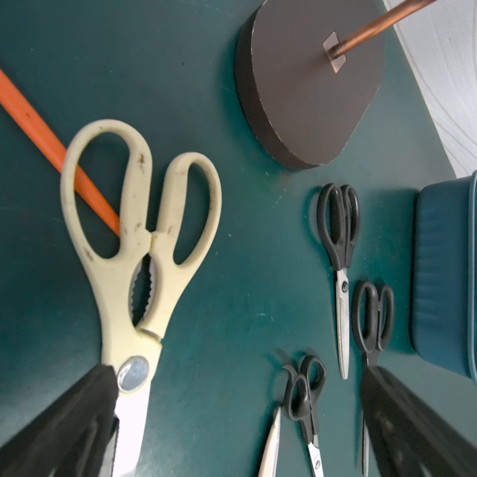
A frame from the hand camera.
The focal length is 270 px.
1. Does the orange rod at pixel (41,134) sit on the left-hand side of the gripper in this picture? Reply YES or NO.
YES.
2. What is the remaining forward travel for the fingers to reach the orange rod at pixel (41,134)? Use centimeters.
~5.4cm.
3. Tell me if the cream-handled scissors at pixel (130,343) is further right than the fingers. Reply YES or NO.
NO.
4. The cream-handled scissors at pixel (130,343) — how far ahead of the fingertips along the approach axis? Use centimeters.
~2.7cm.
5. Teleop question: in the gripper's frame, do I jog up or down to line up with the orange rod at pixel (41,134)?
Up.
